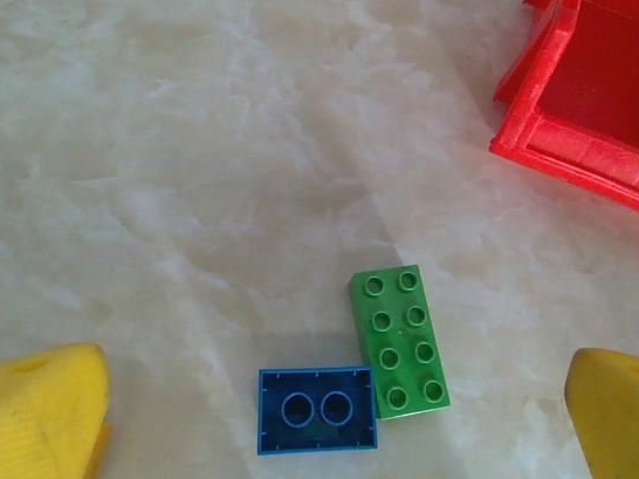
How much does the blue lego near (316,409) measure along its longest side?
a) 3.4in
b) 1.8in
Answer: b) 1.8in
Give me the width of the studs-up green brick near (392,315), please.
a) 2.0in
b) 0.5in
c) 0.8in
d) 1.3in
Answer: d) 1.3in
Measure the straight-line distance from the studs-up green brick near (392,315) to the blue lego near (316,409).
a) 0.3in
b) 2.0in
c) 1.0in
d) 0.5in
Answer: b) 2.0in
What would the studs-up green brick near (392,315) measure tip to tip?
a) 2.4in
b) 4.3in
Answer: a) 2.4in
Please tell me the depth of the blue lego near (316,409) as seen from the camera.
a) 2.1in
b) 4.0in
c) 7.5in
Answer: c) 7.5in
